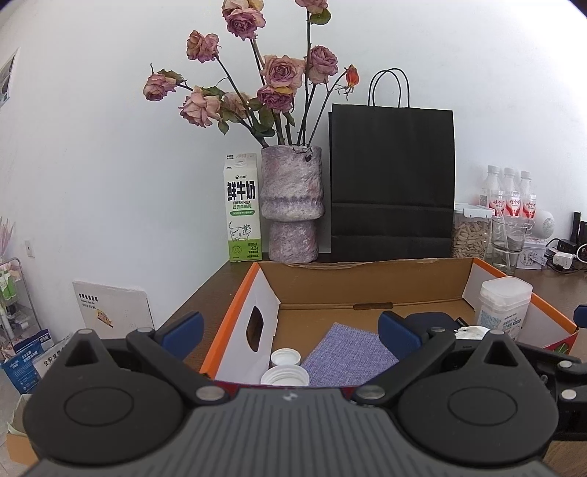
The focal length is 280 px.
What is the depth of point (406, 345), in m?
0.103
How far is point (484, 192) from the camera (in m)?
0.531
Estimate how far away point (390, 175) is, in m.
0.493
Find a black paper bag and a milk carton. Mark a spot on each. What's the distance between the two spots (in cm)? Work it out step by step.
Black paper bag: at (392, 158), depth ~ 48.6 cm
Milk carton: at (241, 182), depth ~ 55.2 cm
Gap across the image ~ 30.1 cm
Depth gap = 55.2 - 48.6 = 6.6 cm
Total distance = sqrt(gap across the image**2 + depth gap**2) = sqrt(30.1**2 + 6.6**2) = 30.8 cm
